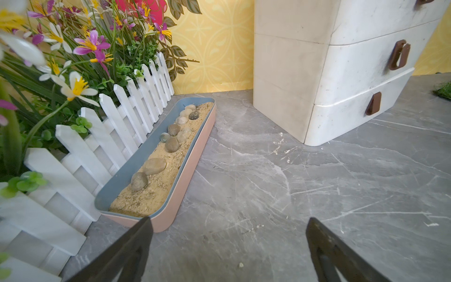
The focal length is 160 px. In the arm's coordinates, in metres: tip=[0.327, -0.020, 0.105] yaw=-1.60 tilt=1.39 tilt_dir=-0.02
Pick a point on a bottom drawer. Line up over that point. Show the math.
Bottom drawer: at (337, 118)
Spot straight below the gripper: (234, 278)
Gap right in the picture ≈ 0.182 m
Gap up in the picture ≈ 0.180 m
Picture right, in the arm's axes = (cos(yaw), sin(yaw)) = (cos(-1.60), sin(-1.60)) = (-0.029, -1.000)
Picture up, in the arm's axes = (-sin(yaw), cos(yaw)) = (1.000, -0.029)
Move = gap right × picture right + gap up × picture up = 0.182 × (-0.029, -1.000) + 0.180 × (1.000, -0.029) = (0.175, -0.187) m
Goal = tip + move = (0.327, -0.020) + (0.175, -0.187) = (0.502, -0.207) m
Distance to move = √(0.175² + (-0.187)²) = 0.256 m
Lined up before moving (within 0.02 m)? 0.256 ≥ 0.02, so no
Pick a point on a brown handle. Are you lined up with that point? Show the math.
Brown handle: at (373, 108)
Spot straight below the gripper: (234, 278)
Gap right in the picture ≈ 0.265 m
Gap up in the picture ≈ 0.211 m
Picture right, in the arm's axes = (cos(yaw), sin(yaw)) = (cos(-1.60), sin(-1.60)) = (-0.029, -1.000)
Picture up, in the arm's axes = (-sin(yaw), cos(yaw)) = (1.000, -0.029)
Move = gap right × picture right + gap up × picture up = 0.265 × (-0.029, -1.000) + 0.211 × (1.000, -0.029) = (0.203, -0.271) m
Goal = tip + move = (0.327, -0.020) + (0.203, -0.271) = (0.530, -0.291) m
Distance to move = √(0.203² + (-0.271)²) = 0.339 m
Lined up (within 0.02 m)? 0.339 ≥ 0.02, so no
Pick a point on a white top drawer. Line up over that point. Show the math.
White top drawer: at (367, 20)
Spot straight below the gripper: (234, 278)
Gap right in the picture ≈ 0.171 m
Gap up in the picture ≈ 0.178 m
Picture right, in the arm's axes = (cos(yaw), sin(yaw)) = (cos(-1.60), sin(-1.60)) = (-0.029, -1.000)
Picture up, in the arm's axes = (-sin(yaw), cos(yaw)) = (1.000, -0.029)
Move = gap right × picture right + gap up × picture up = 0.171 × (-0.029, -1.000) + 0.178 × (1.000, -0.029) = (0.173, -0.176) m
Goal = tip + move = (0.327, -0.020) + (0.173, -0.176) = (0.500, -0.196) m
Distance to move = √(0.173² + (-0.176)²) = 0.247 m
Lined up before moving (within 0.02 m)? 0.247 ≥ 0.02, so no
